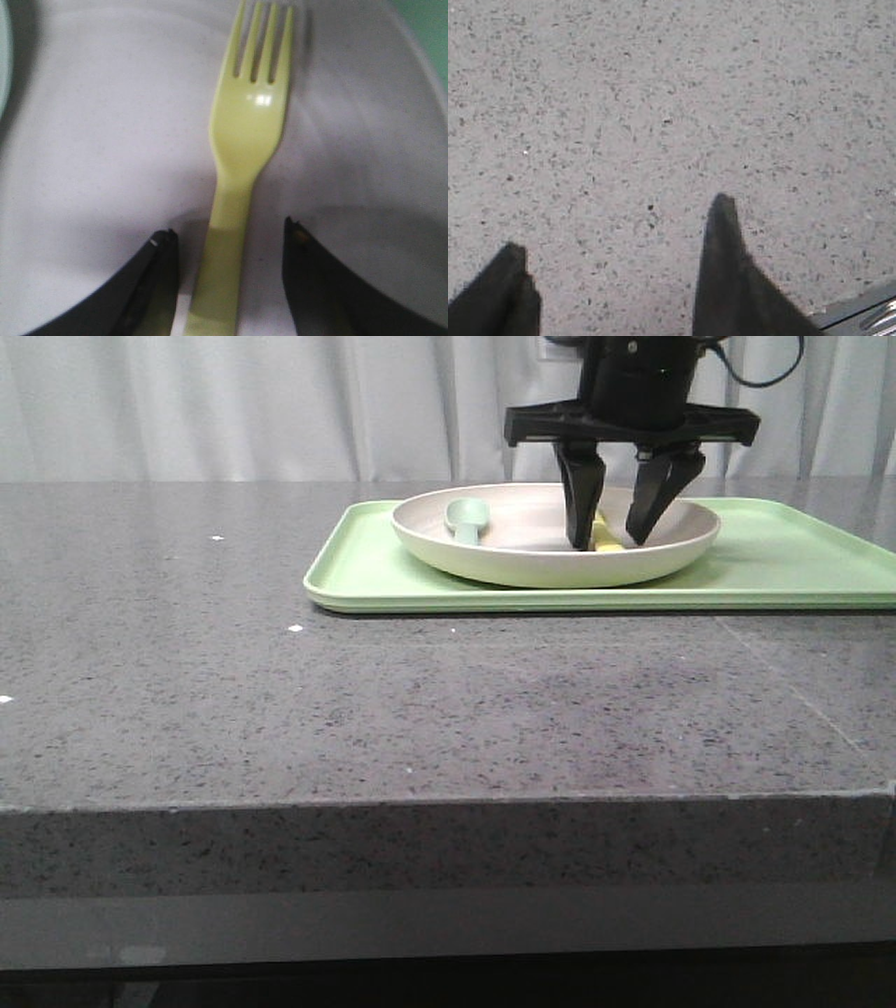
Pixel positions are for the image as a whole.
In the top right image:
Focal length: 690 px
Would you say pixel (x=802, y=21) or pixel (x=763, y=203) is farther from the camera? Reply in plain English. The more distant is pixel (x=802, y=21).
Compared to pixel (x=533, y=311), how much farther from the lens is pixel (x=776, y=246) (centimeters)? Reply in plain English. 16.7 centimeters farther.
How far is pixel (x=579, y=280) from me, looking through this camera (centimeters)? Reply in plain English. It's 26.8 centimeters away.
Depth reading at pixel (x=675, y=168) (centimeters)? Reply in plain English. Estimated at 29.2 centimeters.
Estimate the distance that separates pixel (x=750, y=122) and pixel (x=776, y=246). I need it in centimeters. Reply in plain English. It comes to 5.7 centimeters.
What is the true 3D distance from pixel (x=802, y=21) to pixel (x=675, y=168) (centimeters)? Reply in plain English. About 10.0 centimeters.
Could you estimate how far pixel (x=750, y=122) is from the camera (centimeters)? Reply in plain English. 30.4 centimeters or so.
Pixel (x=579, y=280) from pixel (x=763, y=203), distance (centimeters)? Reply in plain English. ~8.1 centimeters
